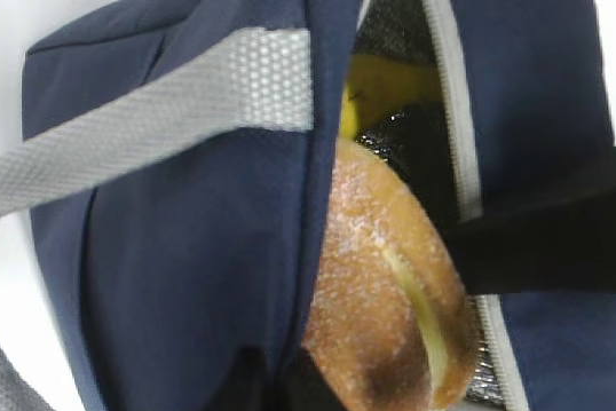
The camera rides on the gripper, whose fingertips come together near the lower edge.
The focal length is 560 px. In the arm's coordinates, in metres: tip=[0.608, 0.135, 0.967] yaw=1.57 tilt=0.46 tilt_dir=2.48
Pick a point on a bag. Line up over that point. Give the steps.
Bag: pixel (207, 151)
Where the gripper would land: (167, 311)
Offset right in the image ~ -0.012 m (as if seen from straight overhead; perspective puts the point's pixel right of the landing spot)
Offset up in the image ~ 0.055 m
Image right, in the arm's axes = (cos(yaw), sin(yaw)) = (cos(1.57), sin(1.57)) = (0.001, 1.000)
Image up, in the arm's axes = (-sin(yaw), cos(yaw)) = (-1.000, 0.001)
Move = offset right * image right + offset up * image up = -0.012 * (0.001, 1.000) + 0.055 * (-1.000, 0.001) = (-0.055, -0.012) m
Target = tip + move = (0.608, 0.135) + (-0.055, -0.012) = (0.553, 0.123) m
Length of the move = sqrt((-0.055)**2 + (-0.012)**2) = 0.056 m
Lined up before the move (within 0.02 m)? 0.056 >= 0.02, so no
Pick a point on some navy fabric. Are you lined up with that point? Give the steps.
Navy fabric: pixel (181, 263)
Where the gripper would land: (167, 311)
Offset right in the image ~ -0.017 m (as if seen from straight overhead; perspective puts the point's pixel right of the landing spot)
Offset up in the image ~ 0.030 m
Image right, in the arm's axes = (cos(yaw), sin(yaw)) = (cos(1.57), sin(1.57)) = (0.001, 1.000)
Image up, in the arm's axes = (-sin(yaw), cos(yaw)) = (-1.000, 0.001)
Move = offset right * image right + offset up * image up = -0.017 * (0.001, 1.000) + 0.030 * (-1.000, 0.001) = (-0.030, -0.017) m
Target = tip + move = (0.608, 0.135) + (-0.030, -0.017) = (0.578, 0.118) m
Length of the move = sqrt((-0.030)**2 + (-0.017)**2) = 0.034 m
Lined up (within 0.02 m)? 0.034 >= 0.02, so no
